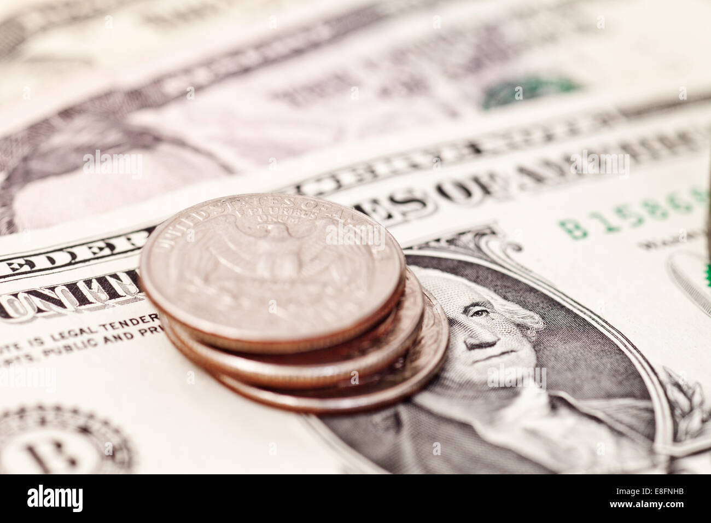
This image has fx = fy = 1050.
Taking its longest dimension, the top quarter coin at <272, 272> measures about 2.4 centimeters.
